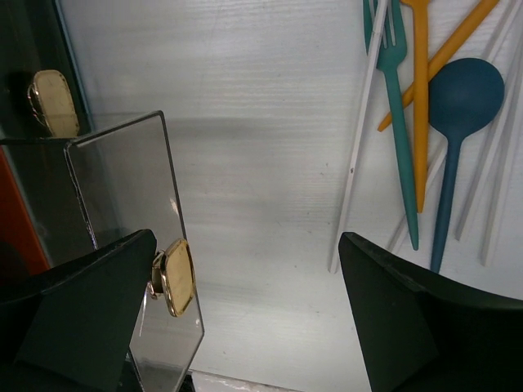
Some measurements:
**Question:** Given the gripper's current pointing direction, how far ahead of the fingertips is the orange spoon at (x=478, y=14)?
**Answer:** It's 10.9 centimeters.

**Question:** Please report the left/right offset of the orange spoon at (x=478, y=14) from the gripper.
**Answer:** Roughly 12.7 centimeters right for the orange spoon at (x=478, y=14).

